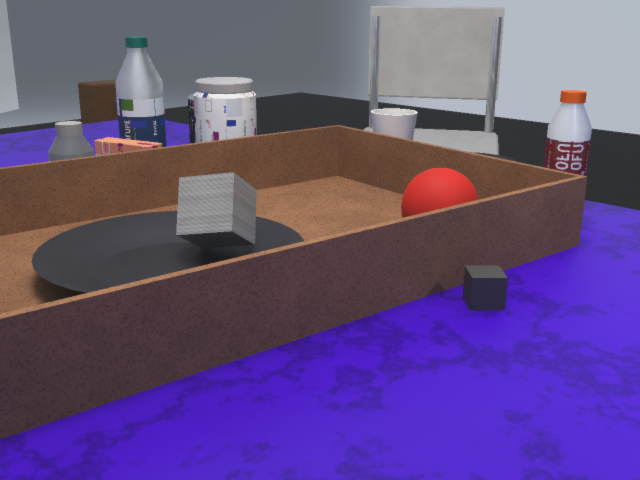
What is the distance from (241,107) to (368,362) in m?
0.549

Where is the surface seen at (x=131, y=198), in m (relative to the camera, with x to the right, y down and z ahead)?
(-0.224, -0.049, 0.882)

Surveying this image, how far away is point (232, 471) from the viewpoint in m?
0.410

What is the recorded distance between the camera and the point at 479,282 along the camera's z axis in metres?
0.615

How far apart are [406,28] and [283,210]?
1.646 metres

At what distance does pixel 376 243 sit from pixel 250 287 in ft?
0.397

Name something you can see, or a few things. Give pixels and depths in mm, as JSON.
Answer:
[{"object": "cube", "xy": [216, 210], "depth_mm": 692}]

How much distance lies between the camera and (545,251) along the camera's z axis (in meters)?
0.752

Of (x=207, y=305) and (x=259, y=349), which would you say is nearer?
(x=207, y=305)

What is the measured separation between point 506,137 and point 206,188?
4.466 meters

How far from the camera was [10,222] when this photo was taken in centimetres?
80.0

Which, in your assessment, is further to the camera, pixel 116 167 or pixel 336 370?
pixel 116 167

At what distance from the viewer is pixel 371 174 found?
1.017 meters

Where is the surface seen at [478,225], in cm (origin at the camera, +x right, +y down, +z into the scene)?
(14.3, -1.3, 67.3)

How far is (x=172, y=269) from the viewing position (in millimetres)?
692

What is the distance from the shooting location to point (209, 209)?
2.277 ft

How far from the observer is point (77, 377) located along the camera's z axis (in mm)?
460

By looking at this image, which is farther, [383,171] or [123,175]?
[383,171]
